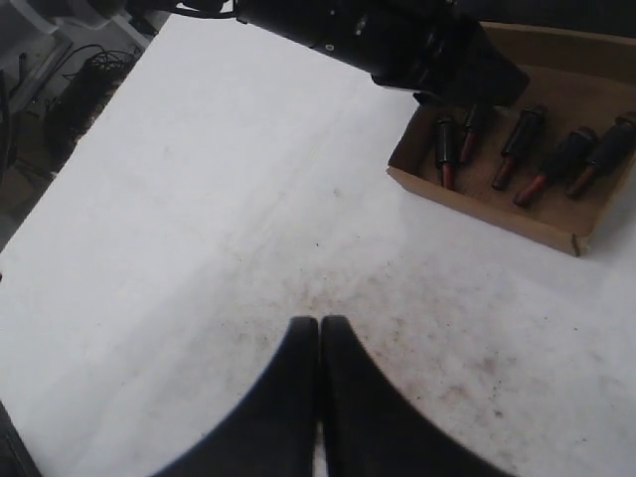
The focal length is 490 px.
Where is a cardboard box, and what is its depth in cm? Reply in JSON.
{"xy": [581, 74], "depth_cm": 39.2}
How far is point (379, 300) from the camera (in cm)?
40.4
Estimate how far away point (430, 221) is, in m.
0.411
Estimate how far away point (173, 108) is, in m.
0.668
